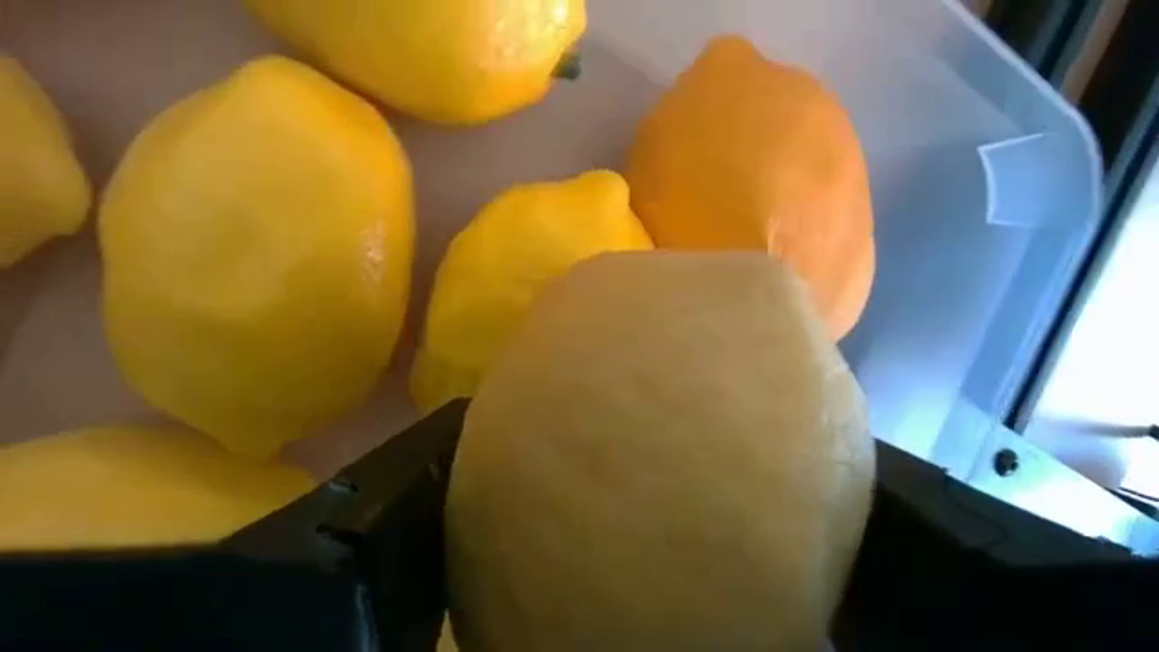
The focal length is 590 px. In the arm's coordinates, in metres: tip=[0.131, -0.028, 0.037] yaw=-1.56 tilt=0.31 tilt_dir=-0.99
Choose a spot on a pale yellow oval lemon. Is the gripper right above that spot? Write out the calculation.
Pale yellow oval lemon: at (661, 455)
Where the gripper would land: (633, 428)
Error right in the picture ≈ -0.012 m (measured parallel to the ground, though from here the point appears right of the landing spot)
Error up in the picture ≈ 0.012 m (measured parallel to the ground, though from here the point appears below the landing spot)
Picture right, in the arm's axes = (cos(yaw), sin(yaw)) = (cos(-1.56), sin(-1.56)) = (0.011, -1.000)
Picture up, in the arm's axes = (-sin(yaw), cos(yaw)) = (1.000, 0.011)
Move = error right × picture right + error up × picture up = -0.012 × (0.011, -1.000) + 0.012 × (1.000, 0.011) = (0.012, 0.012) m
Goal = tip + move = (0.131, -0.028) + (0.012, 0.012) = (0.143, -0.016) m
Length of the move = √(0.012² + 0.012²) = 0.017 m
Lined up (within 0.02 m)? 0.017 < 0.02, so yes
